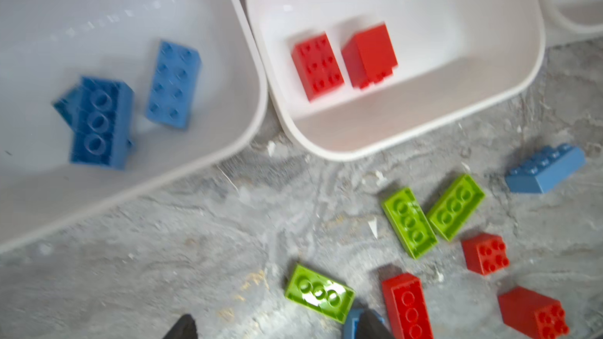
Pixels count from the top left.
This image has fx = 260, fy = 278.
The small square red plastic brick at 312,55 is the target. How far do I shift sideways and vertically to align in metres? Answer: 0.033 m to the right and 0.076 m up
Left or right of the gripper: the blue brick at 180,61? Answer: left
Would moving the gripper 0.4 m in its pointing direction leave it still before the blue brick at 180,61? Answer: no
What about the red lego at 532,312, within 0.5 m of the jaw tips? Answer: yes
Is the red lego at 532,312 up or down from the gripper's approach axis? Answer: down
